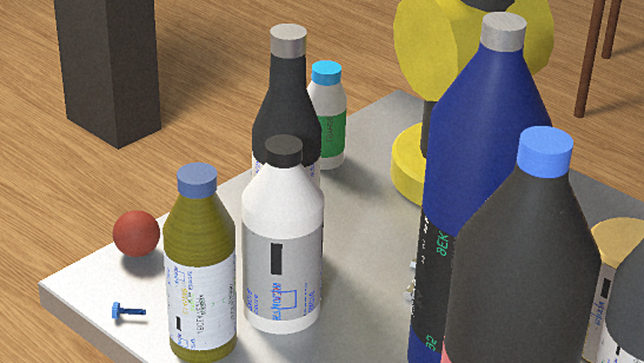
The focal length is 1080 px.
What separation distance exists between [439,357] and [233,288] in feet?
0.568

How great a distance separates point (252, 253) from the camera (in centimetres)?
88.5

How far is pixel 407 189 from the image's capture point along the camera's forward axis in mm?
1080

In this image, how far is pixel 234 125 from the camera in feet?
9.056

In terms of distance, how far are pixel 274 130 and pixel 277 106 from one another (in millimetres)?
20

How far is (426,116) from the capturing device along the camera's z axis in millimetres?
1067

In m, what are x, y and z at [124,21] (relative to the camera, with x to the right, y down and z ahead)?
(-0.452, -0.365, 2.489)

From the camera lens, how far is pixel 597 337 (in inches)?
34.61

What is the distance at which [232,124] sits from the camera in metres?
2.765

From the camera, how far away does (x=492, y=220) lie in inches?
24.40

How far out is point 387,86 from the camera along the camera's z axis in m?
2.955

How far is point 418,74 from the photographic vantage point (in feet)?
3.371

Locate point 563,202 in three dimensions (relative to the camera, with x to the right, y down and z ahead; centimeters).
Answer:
(13.7, 1.2, 60.6)

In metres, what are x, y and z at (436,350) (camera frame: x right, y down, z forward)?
(0.090, 0.133, 0.849)
